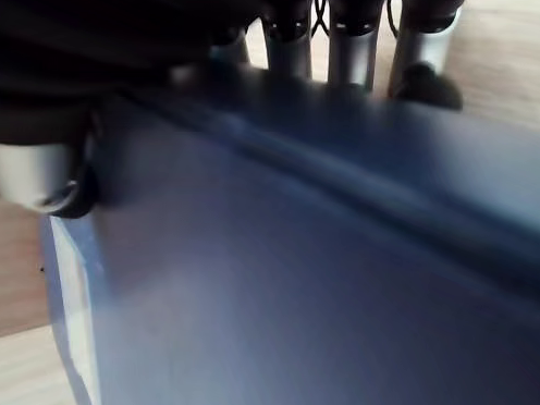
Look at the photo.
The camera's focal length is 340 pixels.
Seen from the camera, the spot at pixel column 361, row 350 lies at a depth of 4.9 centimetres.
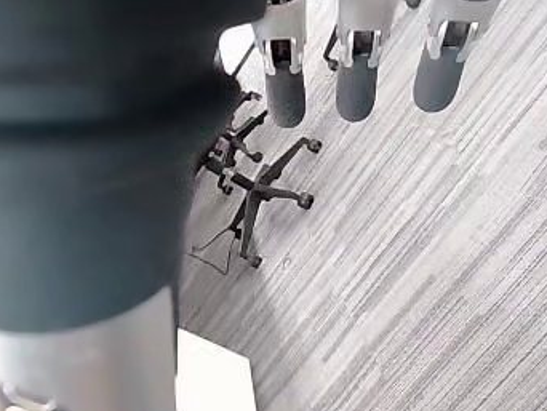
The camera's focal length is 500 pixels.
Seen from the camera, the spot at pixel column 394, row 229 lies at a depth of 166.0 centimetres.
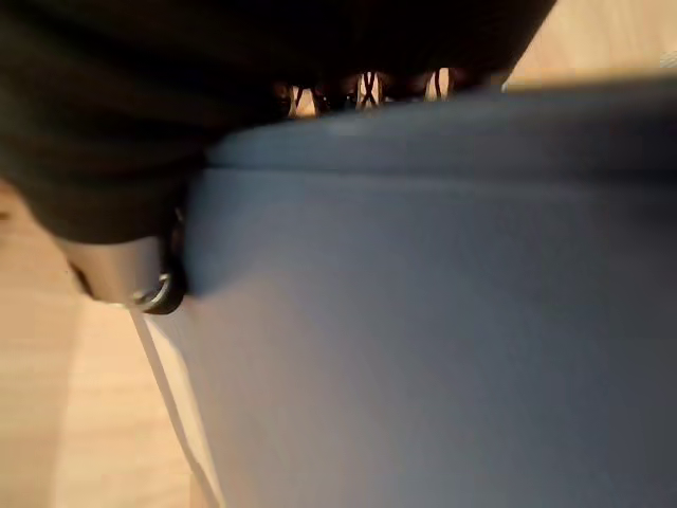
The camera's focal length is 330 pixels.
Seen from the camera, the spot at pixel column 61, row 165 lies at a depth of 6.1 centimetres.
